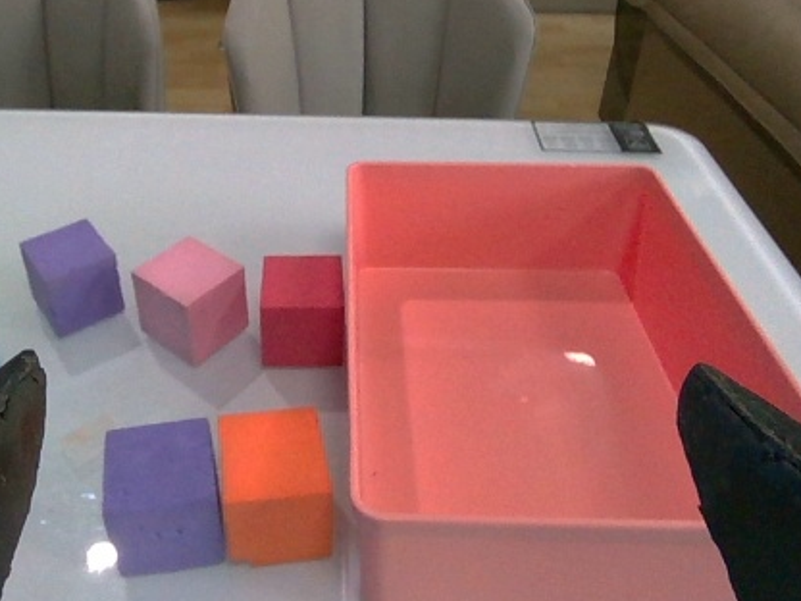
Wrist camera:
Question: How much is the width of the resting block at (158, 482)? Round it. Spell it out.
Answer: six centimetres

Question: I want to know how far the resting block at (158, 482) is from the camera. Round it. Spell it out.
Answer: forty-two centimetres

